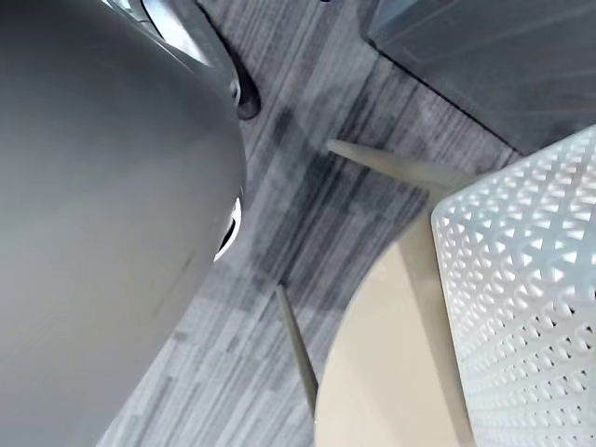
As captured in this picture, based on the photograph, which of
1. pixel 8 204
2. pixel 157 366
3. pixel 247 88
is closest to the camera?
pixel 8 204

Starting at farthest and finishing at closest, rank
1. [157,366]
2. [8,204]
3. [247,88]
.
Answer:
[157,366] > [247,88] > [8,204]

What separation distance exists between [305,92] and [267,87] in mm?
89

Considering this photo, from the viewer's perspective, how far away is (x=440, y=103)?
29.05 inches

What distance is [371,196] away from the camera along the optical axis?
734 millimetres

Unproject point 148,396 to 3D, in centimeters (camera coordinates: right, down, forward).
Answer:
(-48.4, 50.5, 86.9)

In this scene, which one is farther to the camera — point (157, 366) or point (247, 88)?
point (157, 366)

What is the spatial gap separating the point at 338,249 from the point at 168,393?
70.2 centimetres

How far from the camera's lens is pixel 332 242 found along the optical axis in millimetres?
750

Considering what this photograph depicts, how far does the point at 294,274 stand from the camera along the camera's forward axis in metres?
0.763

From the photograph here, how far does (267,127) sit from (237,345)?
63.2 cm

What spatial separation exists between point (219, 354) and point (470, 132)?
960 mm

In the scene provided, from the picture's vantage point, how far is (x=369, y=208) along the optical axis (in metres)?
0.740

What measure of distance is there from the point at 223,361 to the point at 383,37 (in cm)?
92.6

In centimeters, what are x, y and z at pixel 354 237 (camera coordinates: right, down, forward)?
(13.0, 1.5, 75.5)

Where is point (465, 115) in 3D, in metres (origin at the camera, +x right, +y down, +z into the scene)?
(0.409, -0.299, 0.725)

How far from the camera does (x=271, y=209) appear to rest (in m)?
0.690

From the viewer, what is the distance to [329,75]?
661mm

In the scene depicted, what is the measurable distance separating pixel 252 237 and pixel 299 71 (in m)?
0.399

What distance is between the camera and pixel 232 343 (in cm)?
84.7

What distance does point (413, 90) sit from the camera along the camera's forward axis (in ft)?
2.324

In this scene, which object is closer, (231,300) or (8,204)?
(8,204)
